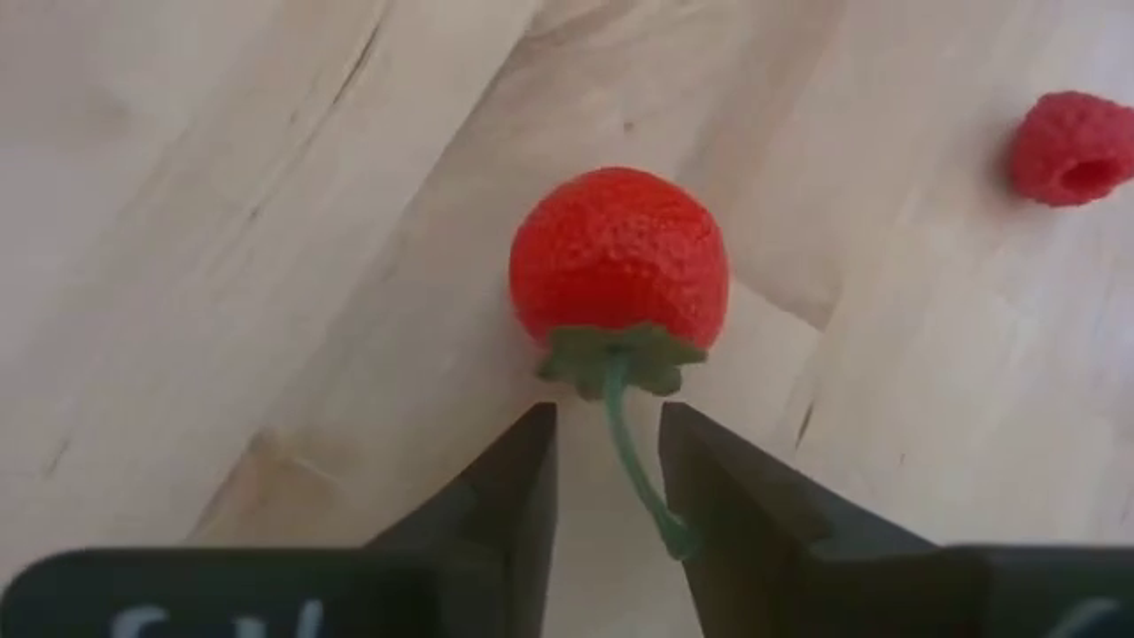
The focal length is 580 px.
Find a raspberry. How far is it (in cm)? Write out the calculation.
Position in the image: (1071, 146)
Endpoints: (1070, 93), (1070, 206)
Size in pixels = 206 − 93 = 113 px
True size ≈ 2.5 cm
Depth = focal length × true size / size in pixels = 580 × 2.5 / 113 = 12.8 cm
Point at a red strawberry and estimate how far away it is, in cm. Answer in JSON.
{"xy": [619, 257], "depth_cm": 9.0}
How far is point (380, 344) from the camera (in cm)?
11.6
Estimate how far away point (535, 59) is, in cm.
12.8
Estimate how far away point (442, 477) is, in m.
0.114
